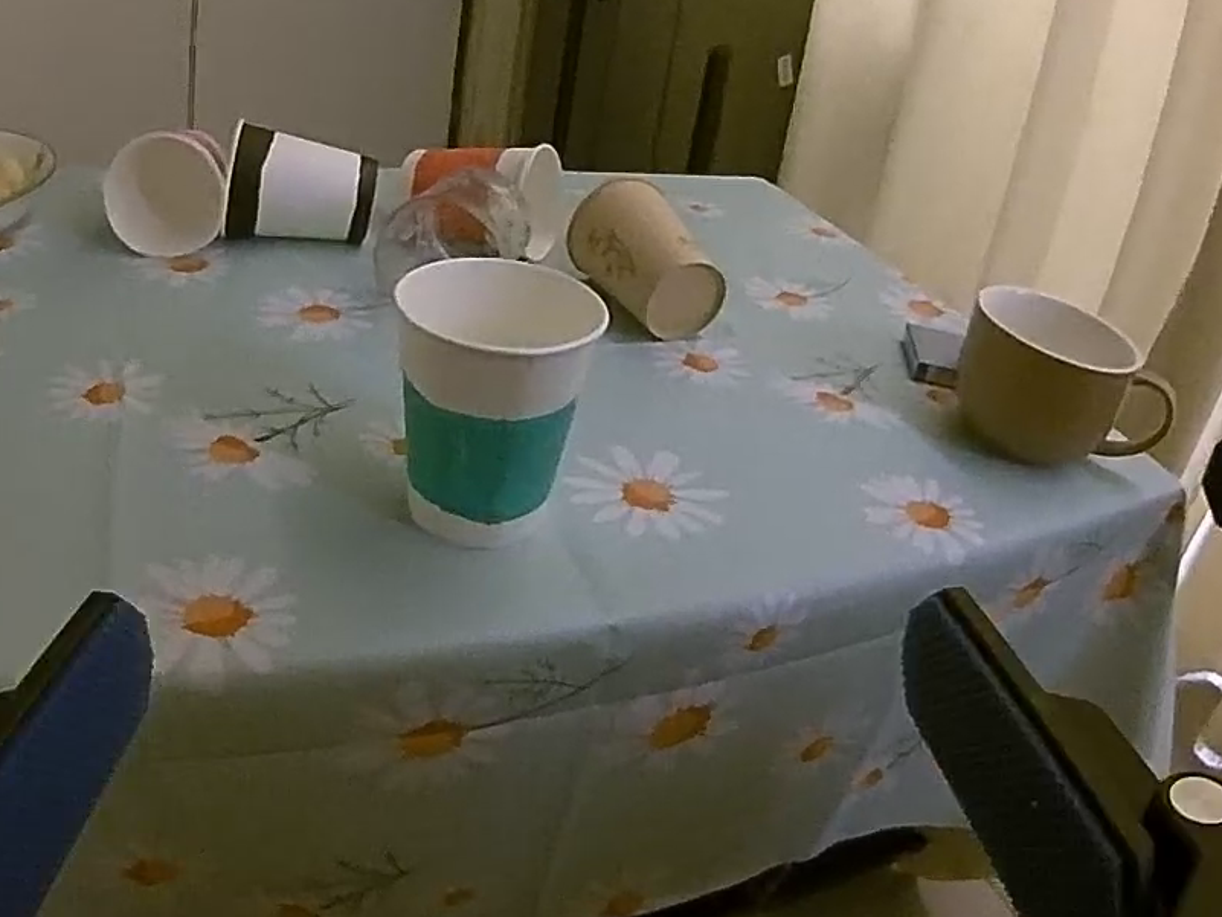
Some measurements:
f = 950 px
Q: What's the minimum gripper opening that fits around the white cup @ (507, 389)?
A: approximately 6.0 cm
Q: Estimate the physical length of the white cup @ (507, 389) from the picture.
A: approximately 10.5 cm
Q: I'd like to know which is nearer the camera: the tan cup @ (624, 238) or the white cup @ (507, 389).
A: the white cup
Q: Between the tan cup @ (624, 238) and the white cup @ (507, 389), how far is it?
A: approximately 23.9 cm
